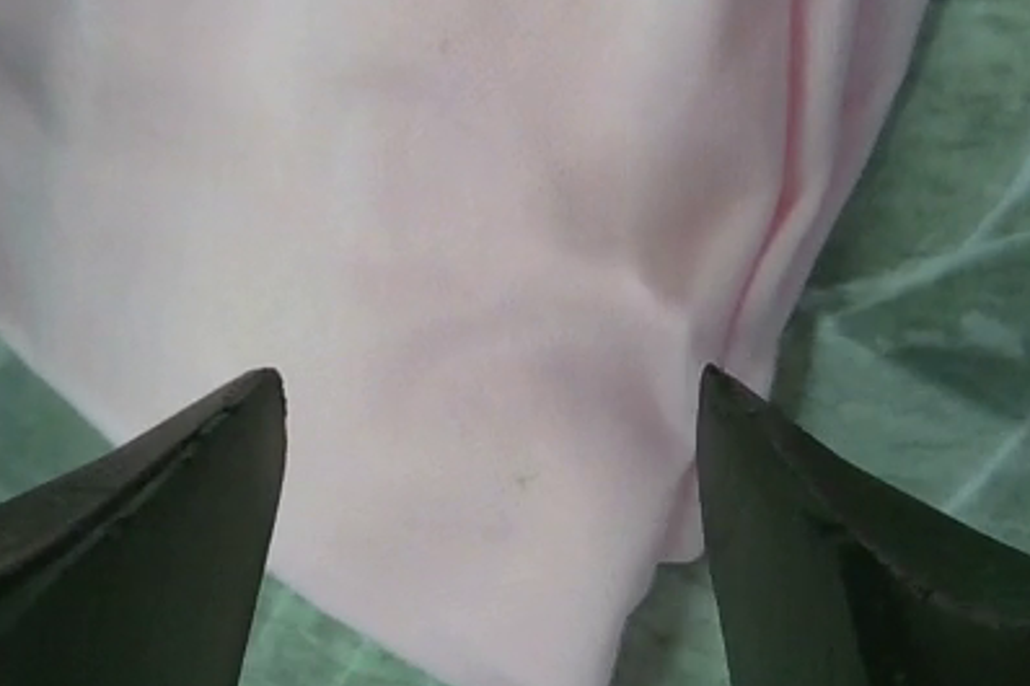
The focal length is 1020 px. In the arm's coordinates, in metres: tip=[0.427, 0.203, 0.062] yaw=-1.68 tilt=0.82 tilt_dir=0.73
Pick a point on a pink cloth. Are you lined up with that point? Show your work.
Pink cloth: at (407, 29)
Going straight down, the gripper lands at: (600, 331)
Gap right in the image ~ -0.036 m
Gap up in the image ~ 0.047 m
Image right, in the arm's axes = (cos(yaw), sin(yaw)) = (cos(-1.68), sin(-1.68)) = (-0.109, -0.994)
Image up, in the arm's axes = (-sin(yaw), cos(yaw)) = (0.994, -0.109)
Move = gap right * image right + gap up * image up = -0.036 * (-0.109, -0.994) + 0.047 * (0.994, -0.109) = (0.051, 0.031) m
New position = tip + move = (0.427, 0.203) + (0.051, 0.031) = (0.478, 0.234) m
Length of the move = sqrt(0.051**2 + 0.031**2) = 0.060 m
Lined up (within 0.02 m)? 0.060 >= 0.02, so no
